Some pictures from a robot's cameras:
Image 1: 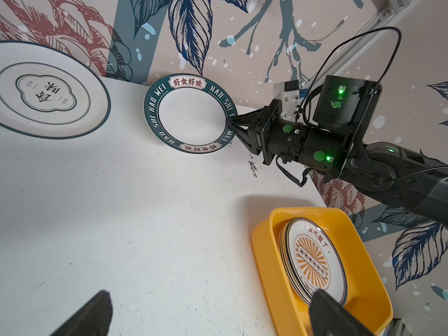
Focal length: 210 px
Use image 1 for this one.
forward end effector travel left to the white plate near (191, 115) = 37.3 centimeters.
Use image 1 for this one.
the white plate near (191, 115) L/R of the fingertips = Left.
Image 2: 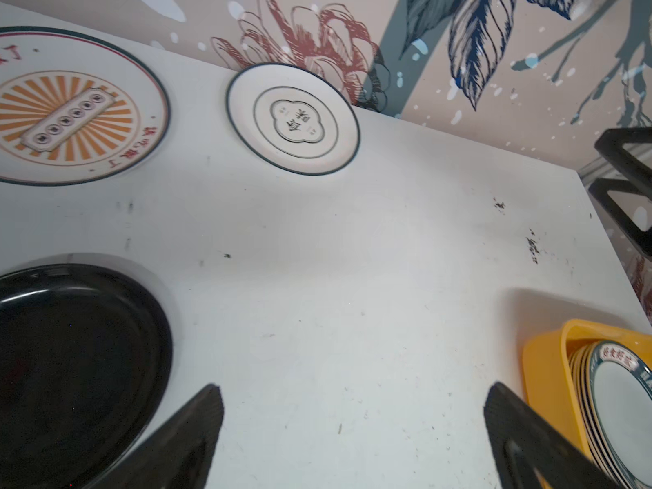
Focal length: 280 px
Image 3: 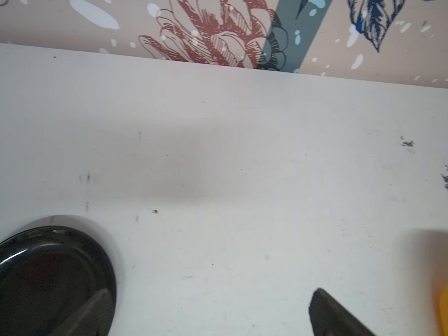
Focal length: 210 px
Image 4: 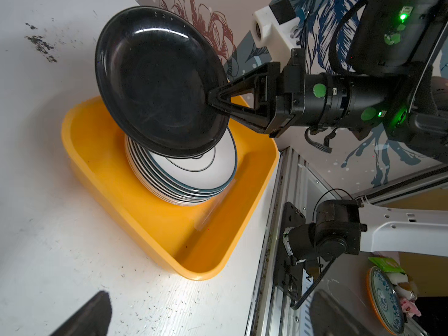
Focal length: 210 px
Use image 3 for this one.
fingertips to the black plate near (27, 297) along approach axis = 7.9 centimeters.
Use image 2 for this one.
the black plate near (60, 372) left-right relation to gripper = Left.
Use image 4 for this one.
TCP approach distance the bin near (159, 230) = 18.1 centimeters.
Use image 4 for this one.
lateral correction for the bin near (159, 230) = Left: 7.2 centimeters.
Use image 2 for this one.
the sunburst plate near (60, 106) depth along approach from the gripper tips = 23.8 centimeters.
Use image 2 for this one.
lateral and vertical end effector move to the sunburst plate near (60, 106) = Left: 28.5 centimeters and up: 7.5 centimeters.
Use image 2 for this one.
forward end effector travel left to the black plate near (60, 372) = 7.5 centimeters.
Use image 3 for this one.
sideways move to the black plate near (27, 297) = Left: 18.4 centimeters.
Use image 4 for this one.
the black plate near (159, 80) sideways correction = Left: 5.3 centimeters.
